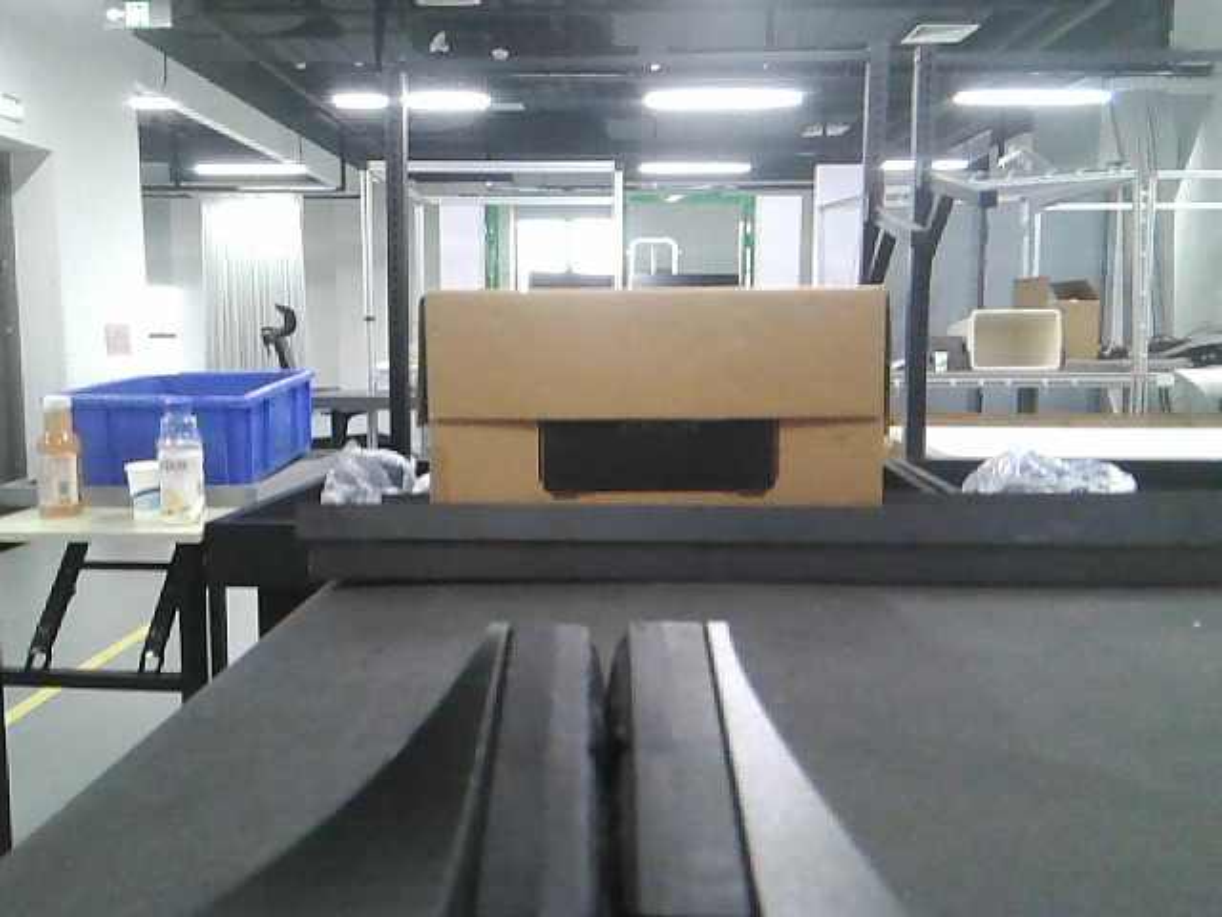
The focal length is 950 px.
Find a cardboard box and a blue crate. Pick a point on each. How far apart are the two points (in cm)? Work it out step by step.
Cardboard box: at (676, 383), depth ≈ 94.0 cm
Blue crate: at (252, 415), depth ≈ 159.3 cm
Difference in the image plane ≈ 65.0 cm
Depth difference = 159.3 - 94.0 = 65.3 cm
Distance = √(difference in the image plane² + depth difference²) = √(65.0² + 65.3²) = 92.1 cm
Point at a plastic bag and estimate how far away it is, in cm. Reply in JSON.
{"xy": [1020, 469], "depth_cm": 168.0}
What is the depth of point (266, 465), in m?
1.67
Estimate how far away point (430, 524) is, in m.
0.94
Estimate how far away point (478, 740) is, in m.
0.09
